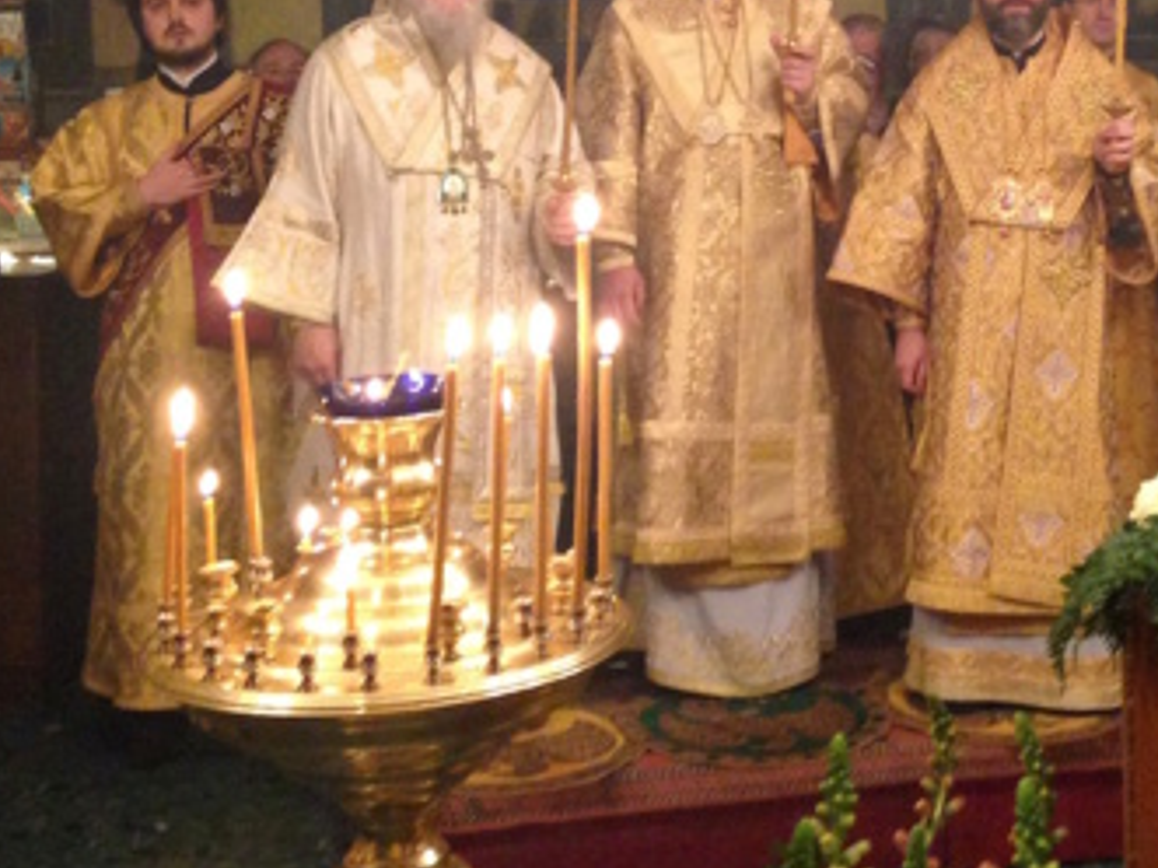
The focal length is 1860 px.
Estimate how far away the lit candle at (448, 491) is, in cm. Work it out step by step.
Endpoints: (458, 324), (439, 663)
True span ≈ 36.6 cm
Span in pixels = sqrt((458 - 439)^2 + (663 - 324)^2) = 340 px
Depth = focal length * true span / span in pixels = 1860 * 36.6 / 340 = 200.2 cm
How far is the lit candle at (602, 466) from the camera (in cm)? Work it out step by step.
Endpoints: (604, 316), (592, 578)
True span ≈ 32.5 cm
Span in pixels = sqrt((604 - 592)^2 + (578 - 316)^2) = 262 px
Depth = focal length * true span / span in pixels = 1860 * 32.5 / 262 = 230.7 cm
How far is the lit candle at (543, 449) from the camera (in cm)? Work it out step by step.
Endpoints: (541, 302), (541, 633)
True span ≈ 38.8 cm
Span in pixels = 633 - 302 = 331 px
Depth = focal length * true span / span in pixels = 1860 * 38.8 / 331 = 218.0 cm
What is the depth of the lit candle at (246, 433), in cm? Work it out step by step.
Endpoints: (230, 269), (256, 564)
True span ≈ 36.7 cm
Span in pixels = sqrt((256 - 230)^2 + (564 - 269)^2) = 296 px
Depth = focal length * true span / span in pixels = 1860 * 36.7 / 296 = 230.6 cm
